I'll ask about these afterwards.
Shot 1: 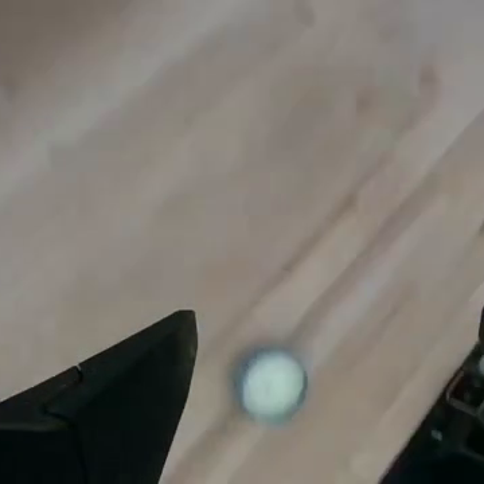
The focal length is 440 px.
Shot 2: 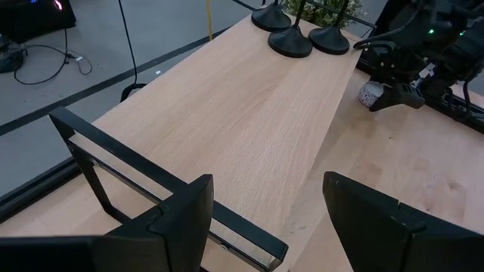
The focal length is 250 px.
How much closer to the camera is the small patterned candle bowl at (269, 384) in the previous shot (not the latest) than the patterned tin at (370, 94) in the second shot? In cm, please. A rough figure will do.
18 centimetres
